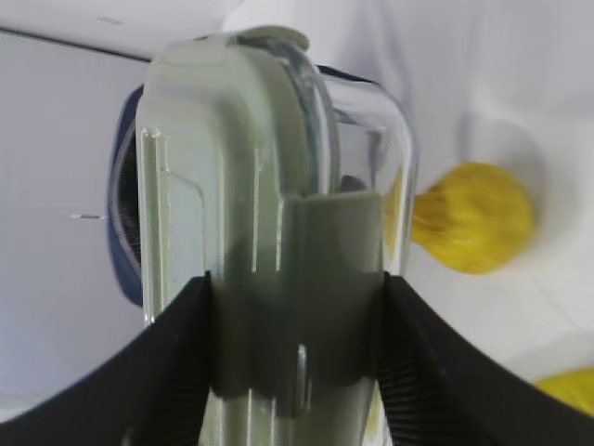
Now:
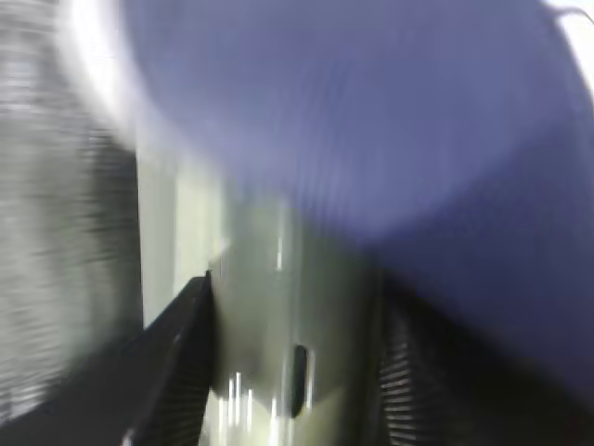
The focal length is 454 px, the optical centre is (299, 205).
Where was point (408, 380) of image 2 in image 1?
on the gripper
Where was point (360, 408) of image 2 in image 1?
moved
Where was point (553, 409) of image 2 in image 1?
on the gripper
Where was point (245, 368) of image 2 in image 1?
moved
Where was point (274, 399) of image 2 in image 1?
moved
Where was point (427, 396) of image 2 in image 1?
on the gripper
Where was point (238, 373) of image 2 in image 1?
moved
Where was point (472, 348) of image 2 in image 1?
on the gripper
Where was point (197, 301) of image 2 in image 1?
on the gripper
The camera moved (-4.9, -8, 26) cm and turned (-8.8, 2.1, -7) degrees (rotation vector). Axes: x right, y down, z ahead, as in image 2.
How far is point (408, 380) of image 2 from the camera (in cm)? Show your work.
Match in image 1: it moves with the camera, so can't triangulate
Estimated depth ≈ 8.5 cm
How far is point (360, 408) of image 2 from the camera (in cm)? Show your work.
Match in image 1: it moved, so can't triangulate
Estimated depth ≈ 10.1 cm
